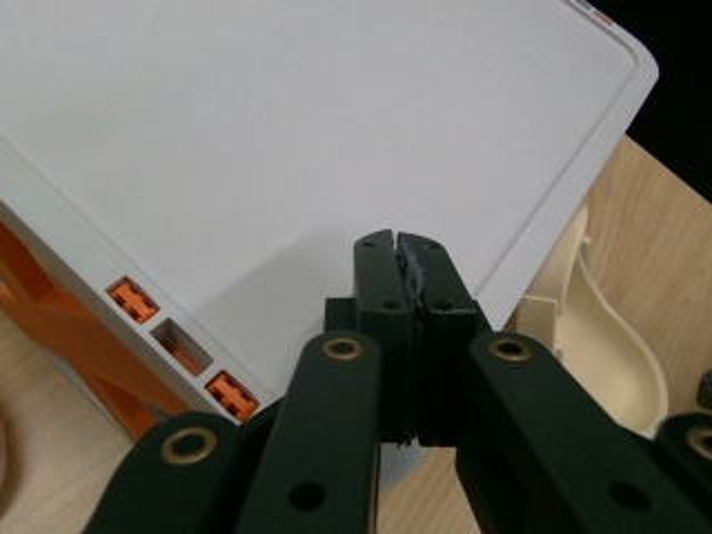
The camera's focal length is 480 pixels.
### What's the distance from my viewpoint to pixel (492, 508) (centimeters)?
I'd say 6.8 centimeters.

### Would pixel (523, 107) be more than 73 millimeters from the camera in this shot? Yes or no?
yes

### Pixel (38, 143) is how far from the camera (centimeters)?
Close to 10.4 centimeters.

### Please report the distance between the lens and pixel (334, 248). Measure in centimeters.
11.7 centimeters.

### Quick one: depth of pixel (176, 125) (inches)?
Its depth is about 4.7 inches.

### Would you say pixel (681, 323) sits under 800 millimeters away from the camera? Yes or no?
yes

